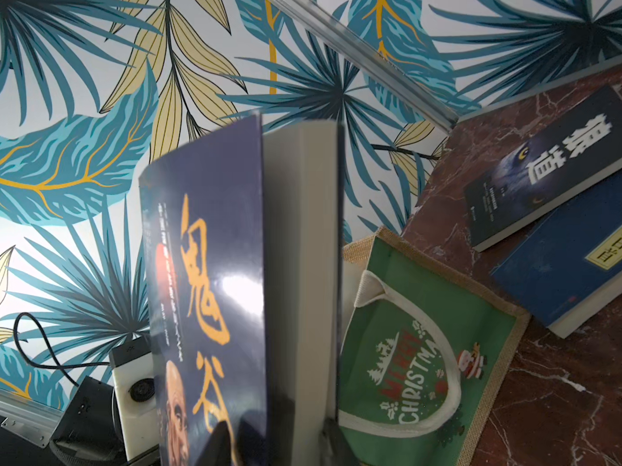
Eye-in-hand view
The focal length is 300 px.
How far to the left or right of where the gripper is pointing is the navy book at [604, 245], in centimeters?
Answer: right 36.4 centimeters
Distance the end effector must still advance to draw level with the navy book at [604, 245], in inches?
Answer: ~9.7 inches
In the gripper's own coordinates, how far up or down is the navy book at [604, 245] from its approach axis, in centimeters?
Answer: down 4.4 centimeters
